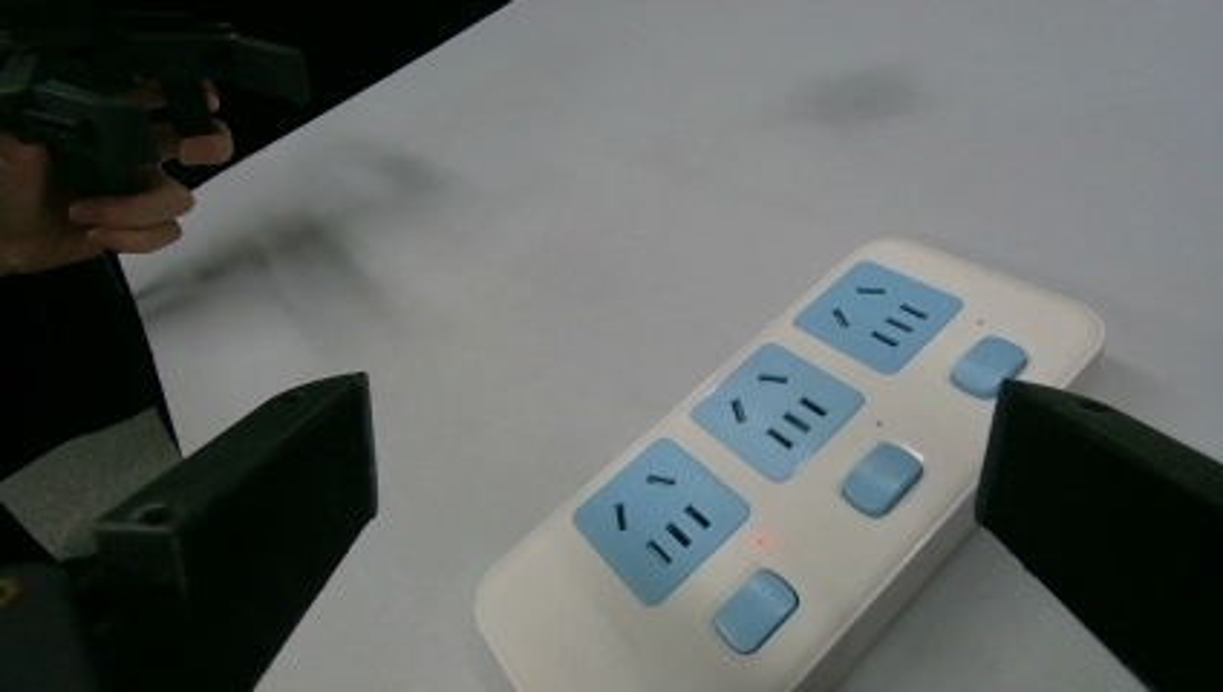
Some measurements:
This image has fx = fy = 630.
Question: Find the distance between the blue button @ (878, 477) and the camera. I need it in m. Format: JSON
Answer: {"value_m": 0.144}

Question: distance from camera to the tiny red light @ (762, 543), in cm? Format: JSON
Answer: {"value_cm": 14.3}

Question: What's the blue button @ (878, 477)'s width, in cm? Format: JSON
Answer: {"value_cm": 1.2}

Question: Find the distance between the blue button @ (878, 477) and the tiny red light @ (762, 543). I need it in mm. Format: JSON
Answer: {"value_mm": 31}

